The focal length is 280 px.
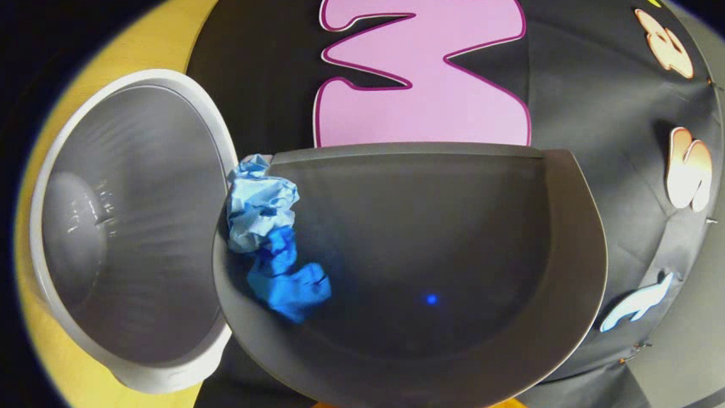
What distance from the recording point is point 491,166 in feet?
0.47

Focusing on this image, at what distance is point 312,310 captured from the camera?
5.45 inches

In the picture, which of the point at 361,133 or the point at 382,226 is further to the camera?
the point at 361,133

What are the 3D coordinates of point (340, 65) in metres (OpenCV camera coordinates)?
(-0.042, -0.230, 0.348)

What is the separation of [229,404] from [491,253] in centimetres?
103.7

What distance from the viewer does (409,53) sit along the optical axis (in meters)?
0.33

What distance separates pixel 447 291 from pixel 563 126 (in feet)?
1.21

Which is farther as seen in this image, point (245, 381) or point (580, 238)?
point (245, 381)

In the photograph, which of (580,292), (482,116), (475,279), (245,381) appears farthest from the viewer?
(245,381)

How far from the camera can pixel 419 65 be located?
1.077ft

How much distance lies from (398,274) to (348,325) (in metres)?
0.04

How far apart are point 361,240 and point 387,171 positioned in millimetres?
46

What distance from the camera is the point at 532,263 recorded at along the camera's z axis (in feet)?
0.41

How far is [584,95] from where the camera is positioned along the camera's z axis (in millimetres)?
292

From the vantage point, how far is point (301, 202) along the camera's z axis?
0.16 metres

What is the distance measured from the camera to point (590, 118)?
30.2cm

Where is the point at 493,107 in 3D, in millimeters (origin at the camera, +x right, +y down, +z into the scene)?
(170, -161, 327)

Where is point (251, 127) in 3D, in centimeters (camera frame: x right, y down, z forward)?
(-18.1, -14.3, 39.9)

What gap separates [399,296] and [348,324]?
3.4 cm

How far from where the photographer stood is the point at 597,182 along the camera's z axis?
33.4 cm

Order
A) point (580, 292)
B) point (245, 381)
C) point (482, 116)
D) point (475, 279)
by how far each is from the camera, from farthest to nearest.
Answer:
point (245, 381), point (482, 116), point (475, 279), point (580, 292)

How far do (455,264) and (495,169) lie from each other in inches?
2.63
